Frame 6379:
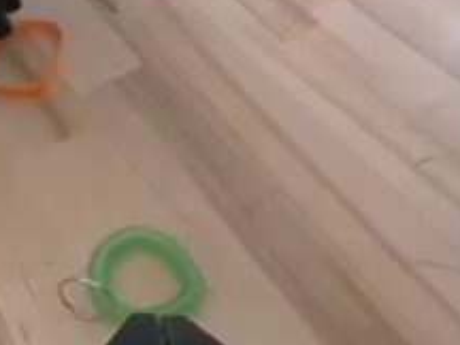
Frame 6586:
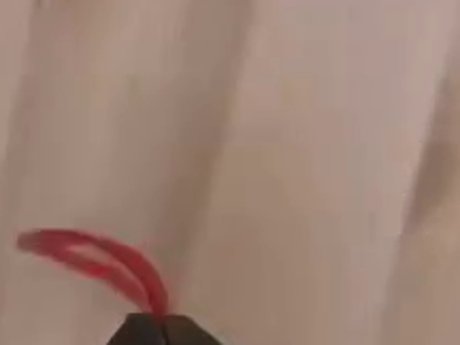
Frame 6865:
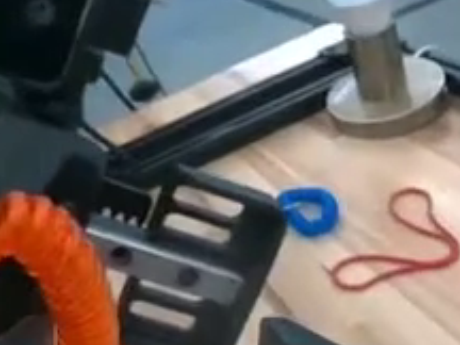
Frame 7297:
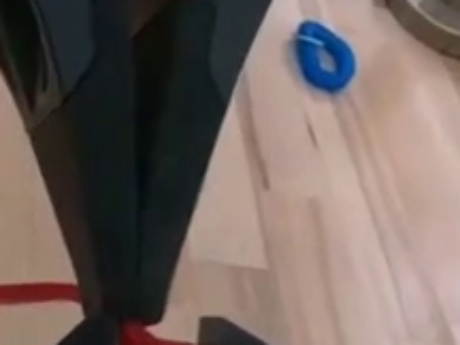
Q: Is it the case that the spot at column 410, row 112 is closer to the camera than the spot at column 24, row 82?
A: No.
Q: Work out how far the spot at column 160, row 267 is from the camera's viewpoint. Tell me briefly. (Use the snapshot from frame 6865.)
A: About 0.188m from the camera.
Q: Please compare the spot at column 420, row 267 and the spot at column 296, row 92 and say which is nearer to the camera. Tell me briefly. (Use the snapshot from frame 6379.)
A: Closer: the spot at column 420, row 267
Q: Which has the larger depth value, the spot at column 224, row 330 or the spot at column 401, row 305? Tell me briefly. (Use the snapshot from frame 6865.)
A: That would be the spot at column 401, row 305.
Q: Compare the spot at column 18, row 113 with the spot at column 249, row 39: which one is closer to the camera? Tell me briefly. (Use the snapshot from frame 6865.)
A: Should be the spot at column 18, row 113.
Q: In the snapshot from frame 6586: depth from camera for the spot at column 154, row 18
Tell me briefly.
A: I'd estimate 0.157m.
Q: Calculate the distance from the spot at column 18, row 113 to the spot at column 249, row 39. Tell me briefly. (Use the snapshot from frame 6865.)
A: I get 3.131m.
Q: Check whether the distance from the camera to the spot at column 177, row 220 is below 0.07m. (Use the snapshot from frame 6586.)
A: No.
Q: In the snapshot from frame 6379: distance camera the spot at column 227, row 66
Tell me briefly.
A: Approximately 0.383m.
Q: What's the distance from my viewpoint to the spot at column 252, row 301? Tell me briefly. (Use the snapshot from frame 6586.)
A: Depth: 0.158m.
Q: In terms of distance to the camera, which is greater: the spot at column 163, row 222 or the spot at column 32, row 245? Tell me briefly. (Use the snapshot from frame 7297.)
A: The spot at column 32, row 245 is deeper.
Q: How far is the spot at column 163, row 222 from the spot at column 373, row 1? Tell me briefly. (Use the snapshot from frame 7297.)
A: I get 0.486m.
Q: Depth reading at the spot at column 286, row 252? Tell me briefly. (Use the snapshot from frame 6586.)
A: About 0.158m from the camera.
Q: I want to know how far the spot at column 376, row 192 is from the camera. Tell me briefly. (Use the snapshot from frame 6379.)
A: Close to 0.326m.
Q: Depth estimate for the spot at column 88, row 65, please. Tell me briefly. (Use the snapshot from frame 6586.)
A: Its depth is about 0.157m.
